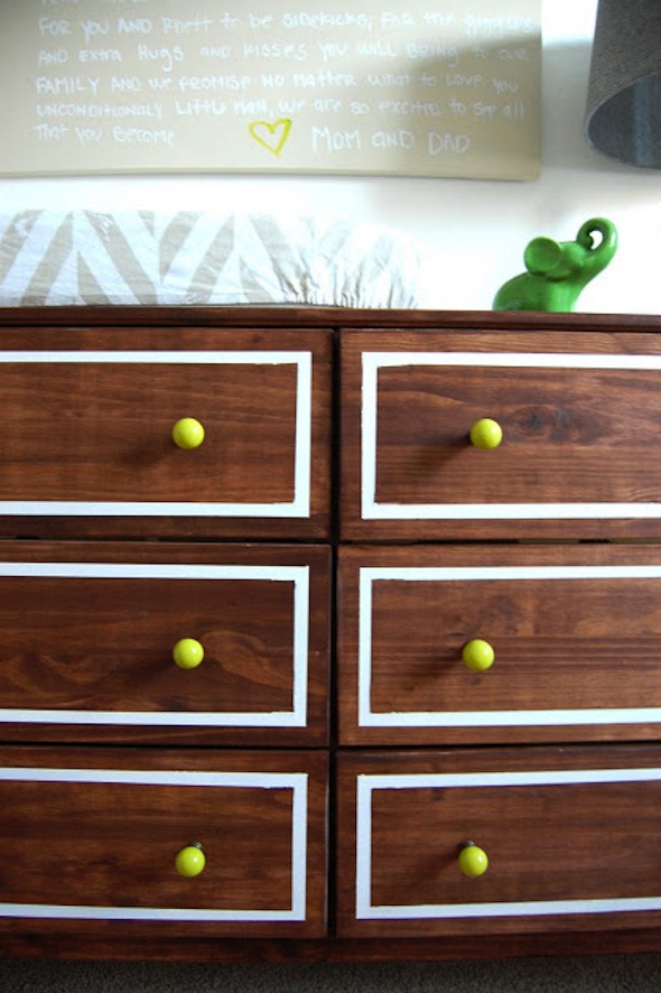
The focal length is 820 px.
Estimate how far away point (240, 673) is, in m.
0.75
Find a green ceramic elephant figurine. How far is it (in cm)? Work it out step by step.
Position in the image: (559, 269)
Edges: (494, 309), (615, 230)
Size in pixels = √((615 - 494)² + (309 - 230)²) = 145 px
Physical size ≈ 15.0 cm
Distance from the camera = focal length × physical size / size in pixels = 820 × 15.0 / 145 = 84.8 cm
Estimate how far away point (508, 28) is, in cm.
108.4
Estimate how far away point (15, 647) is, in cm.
75.4
